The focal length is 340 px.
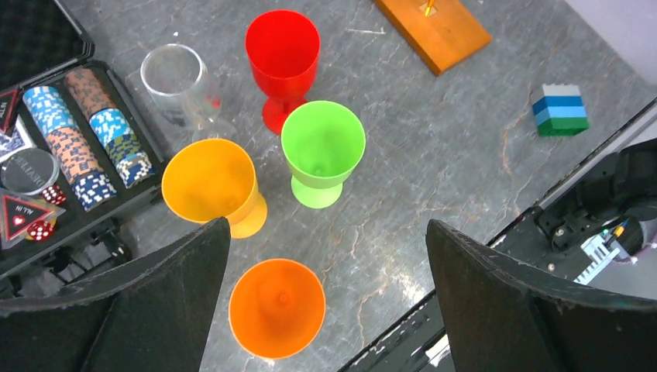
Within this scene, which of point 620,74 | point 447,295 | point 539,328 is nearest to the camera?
point 539,328

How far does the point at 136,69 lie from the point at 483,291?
57.9 centimetres

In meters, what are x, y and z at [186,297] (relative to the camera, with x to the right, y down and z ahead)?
(-0.046, 0.034, 0.103)

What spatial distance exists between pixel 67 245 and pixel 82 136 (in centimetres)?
13.6

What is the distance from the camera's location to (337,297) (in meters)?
0.452

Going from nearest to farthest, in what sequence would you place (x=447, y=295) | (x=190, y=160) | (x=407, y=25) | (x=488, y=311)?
1. (x=488, y=311)
2. (x=447, y=295)
3. (x=190, y=160)
4. (x=407, y=25)

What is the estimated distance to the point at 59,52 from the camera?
1.444ft

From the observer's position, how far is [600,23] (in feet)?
2.028

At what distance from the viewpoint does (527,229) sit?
0.502 meters

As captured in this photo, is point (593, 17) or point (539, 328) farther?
point (593, 17)

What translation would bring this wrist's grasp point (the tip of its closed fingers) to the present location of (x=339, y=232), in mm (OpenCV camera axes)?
(10, 46, 326)

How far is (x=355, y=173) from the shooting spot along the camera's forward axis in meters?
0.500

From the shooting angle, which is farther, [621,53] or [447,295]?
[621,53]

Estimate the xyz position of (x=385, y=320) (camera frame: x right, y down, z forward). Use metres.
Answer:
(0.070, 0.180, 0.451)

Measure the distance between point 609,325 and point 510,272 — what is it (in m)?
0.036

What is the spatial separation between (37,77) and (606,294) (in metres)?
0.593

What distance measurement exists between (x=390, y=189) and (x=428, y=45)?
0.251 m

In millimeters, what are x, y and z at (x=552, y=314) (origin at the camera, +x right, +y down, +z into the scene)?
(43, 25, 65)

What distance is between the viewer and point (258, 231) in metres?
0.466

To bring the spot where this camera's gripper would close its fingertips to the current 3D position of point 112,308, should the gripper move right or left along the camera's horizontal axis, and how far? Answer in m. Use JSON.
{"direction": "left", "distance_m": 0.044}

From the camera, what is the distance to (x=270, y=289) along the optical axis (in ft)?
1.236

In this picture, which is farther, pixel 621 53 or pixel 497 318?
pixel 621 53

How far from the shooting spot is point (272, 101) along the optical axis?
51.0cm

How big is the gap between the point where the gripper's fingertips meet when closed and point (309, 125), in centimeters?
24.1

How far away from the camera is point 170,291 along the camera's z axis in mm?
93

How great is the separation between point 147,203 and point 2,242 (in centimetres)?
15.3

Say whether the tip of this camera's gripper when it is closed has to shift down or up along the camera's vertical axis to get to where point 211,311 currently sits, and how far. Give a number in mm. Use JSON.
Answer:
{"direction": "down", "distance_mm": 28}
